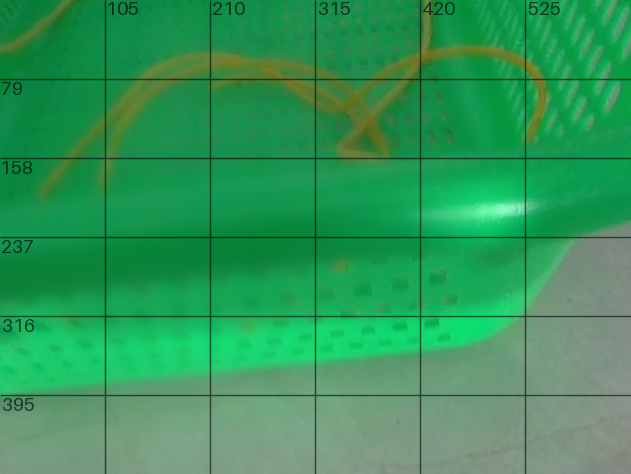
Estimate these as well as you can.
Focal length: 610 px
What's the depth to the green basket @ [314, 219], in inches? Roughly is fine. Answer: Its depth is about 3 in.
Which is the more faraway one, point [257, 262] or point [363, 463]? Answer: It would be point [363, 463].
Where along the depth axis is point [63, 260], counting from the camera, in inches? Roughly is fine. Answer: It's roughly 3 in from the lens.
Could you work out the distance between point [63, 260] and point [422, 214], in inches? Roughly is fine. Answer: Close to 2 in.
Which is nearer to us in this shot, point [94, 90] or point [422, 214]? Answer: point [422, 214]
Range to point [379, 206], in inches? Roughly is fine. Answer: 3 in.
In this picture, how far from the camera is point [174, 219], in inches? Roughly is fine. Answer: Depth: 3 in.
